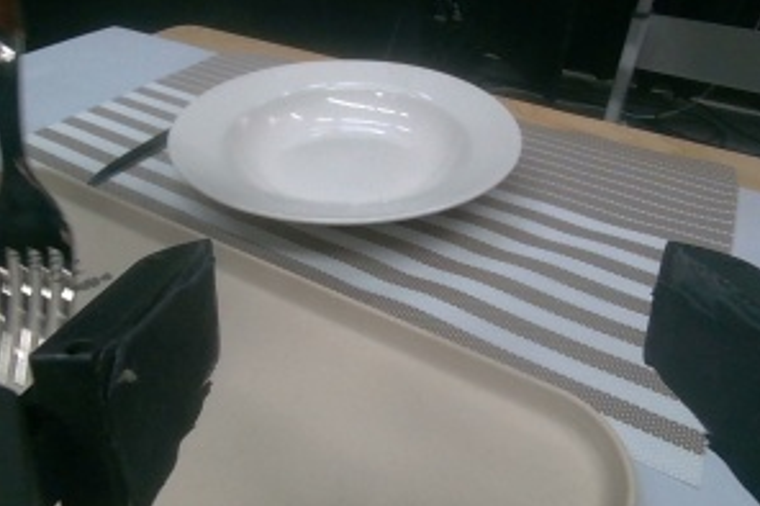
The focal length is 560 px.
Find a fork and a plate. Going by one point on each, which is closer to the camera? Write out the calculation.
Fork: at (32, 232), depth ≈ 16.6 cm
Plate: at (342, 142), depth ≈ 38.5 cm
Compare the depths: 16.6 < 38.5
Closer to the camera: fork
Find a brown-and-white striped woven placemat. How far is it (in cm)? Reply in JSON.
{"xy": [519, 273], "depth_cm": 28.9}
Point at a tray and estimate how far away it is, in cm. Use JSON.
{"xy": [376, 443], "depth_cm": 21.0}
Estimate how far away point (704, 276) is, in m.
0.079
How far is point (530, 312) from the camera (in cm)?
26.8
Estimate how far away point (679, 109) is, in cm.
187.7
